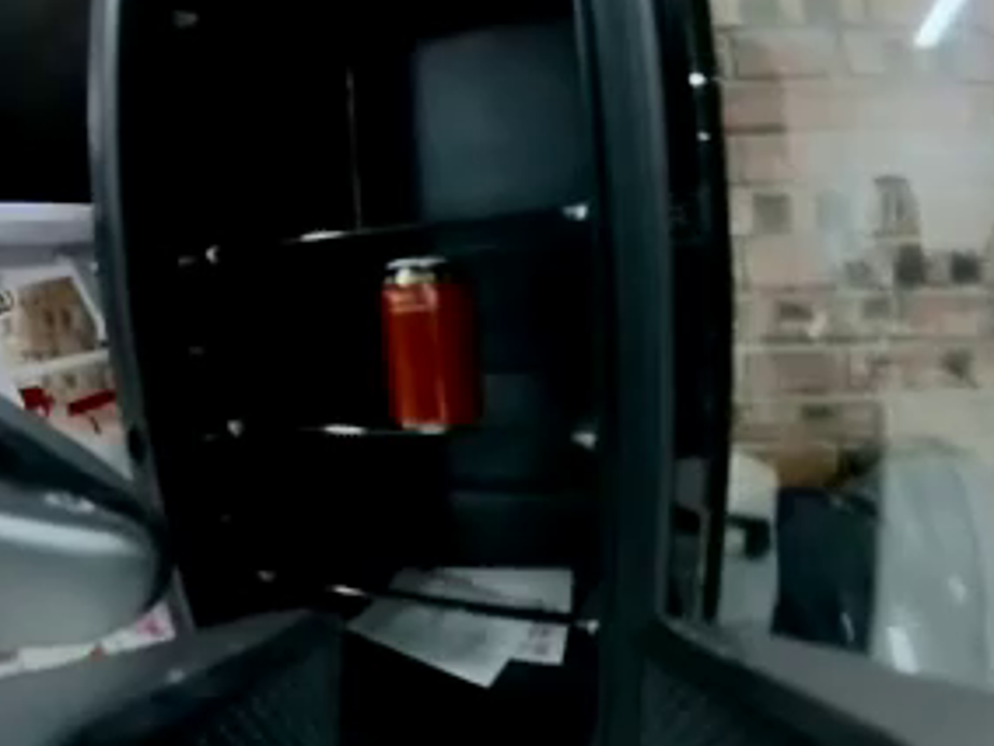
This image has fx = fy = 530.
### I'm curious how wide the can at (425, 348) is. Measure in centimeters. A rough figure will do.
6

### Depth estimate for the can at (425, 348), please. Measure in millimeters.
343

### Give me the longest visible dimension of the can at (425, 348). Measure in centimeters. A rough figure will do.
11

